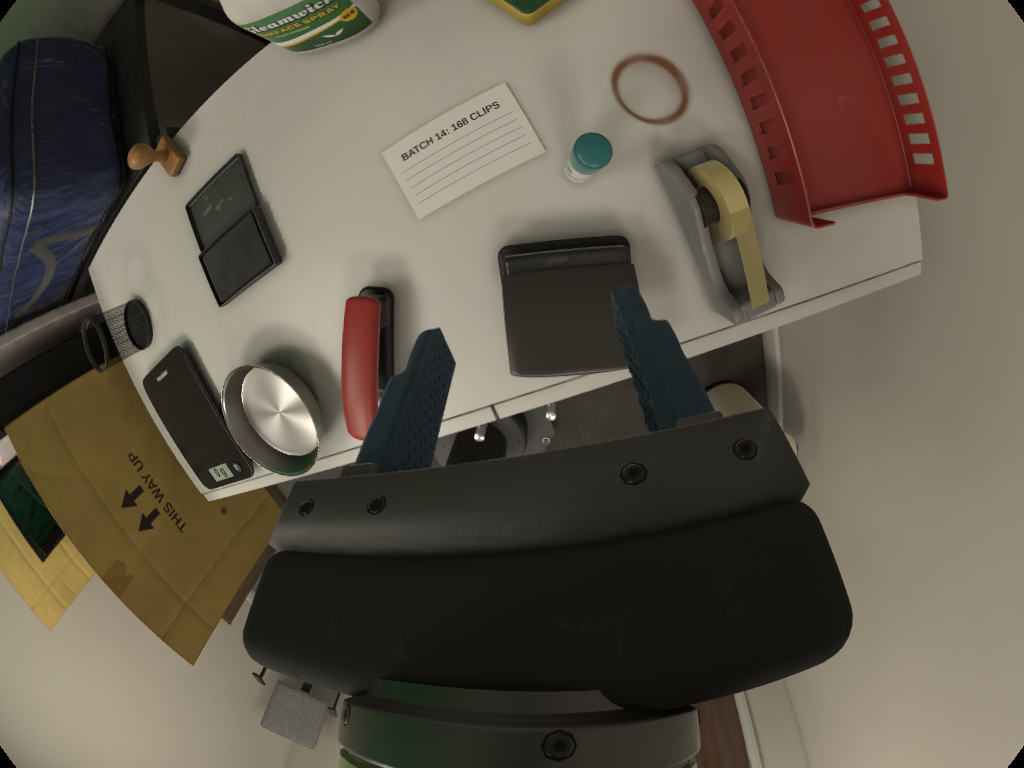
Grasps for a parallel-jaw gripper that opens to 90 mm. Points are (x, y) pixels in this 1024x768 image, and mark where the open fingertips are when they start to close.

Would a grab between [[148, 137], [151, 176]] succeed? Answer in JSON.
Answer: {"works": true}

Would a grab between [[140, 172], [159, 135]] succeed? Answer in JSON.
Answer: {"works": true}

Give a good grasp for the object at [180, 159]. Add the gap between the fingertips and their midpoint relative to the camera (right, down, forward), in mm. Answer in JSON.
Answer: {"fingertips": [[145, 141], [154, 173]], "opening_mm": 54, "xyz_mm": [-422, -265, 235]}

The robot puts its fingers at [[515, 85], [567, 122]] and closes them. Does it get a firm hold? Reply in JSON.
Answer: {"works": false, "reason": "misses"}

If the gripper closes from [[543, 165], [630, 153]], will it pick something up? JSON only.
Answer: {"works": true}

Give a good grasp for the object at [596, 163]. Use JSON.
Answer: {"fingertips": [[560, 138], [613, 177]]}

